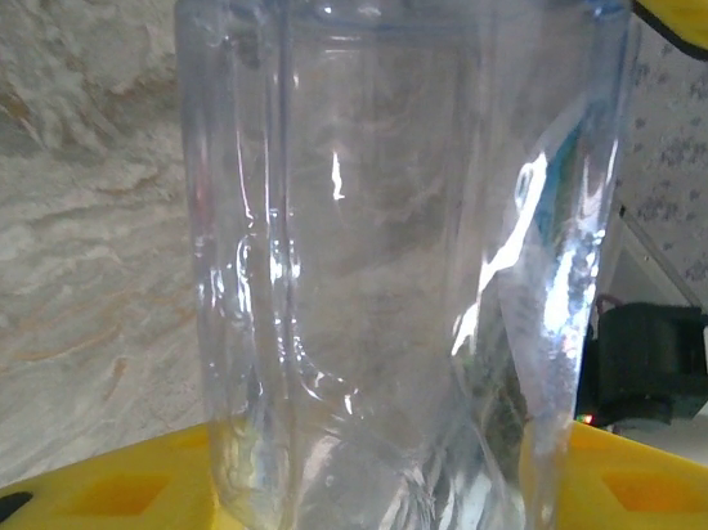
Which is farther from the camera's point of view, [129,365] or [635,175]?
[635,175]

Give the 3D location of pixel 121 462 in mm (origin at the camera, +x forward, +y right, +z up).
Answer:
(74, -33, -28)

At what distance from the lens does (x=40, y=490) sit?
67 mm

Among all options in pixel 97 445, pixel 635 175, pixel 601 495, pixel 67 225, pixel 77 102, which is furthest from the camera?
pixel 635 175

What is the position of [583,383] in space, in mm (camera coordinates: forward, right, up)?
(389, 181, -94)

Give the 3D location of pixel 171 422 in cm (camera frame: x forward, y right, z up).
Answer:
(29.7, -10.5, -9.1)

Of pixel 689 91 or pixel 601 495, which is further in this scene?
pixel 689 91

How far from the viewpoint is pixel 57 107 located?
31.3 cm

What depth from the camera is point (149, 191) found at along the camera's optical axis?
1.075 ft

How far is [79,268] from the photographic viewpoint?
0.294 metres

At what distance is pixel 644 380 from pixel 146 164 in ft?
1.205

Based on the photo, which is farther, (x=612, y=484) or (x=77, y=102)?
(x=77, y=102)

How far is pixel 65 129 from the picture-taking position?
12.27 inches

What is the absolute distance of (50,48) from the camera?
1.052 ft

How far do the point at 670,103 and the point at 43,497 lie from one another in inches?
25.35

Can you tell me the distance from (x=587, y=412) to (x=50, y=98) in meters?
0.442

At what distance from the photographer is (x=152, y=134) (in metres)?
0.340

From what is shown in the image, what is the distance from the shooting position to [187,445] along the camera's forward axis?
0.080 m

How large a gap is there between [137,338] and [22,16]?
21.4 centimetres

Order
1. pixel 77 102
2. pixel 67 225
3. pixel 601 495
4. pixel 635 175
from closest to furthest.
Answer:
pixel 601 495
pixel 67 225
pixel 77 102
pixel 635 175

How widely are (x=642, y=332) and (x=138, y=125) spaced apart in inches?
14.91

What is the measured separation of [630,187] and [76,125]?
1.998 ft

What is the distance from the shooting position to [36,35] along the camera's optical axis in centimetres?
31.8
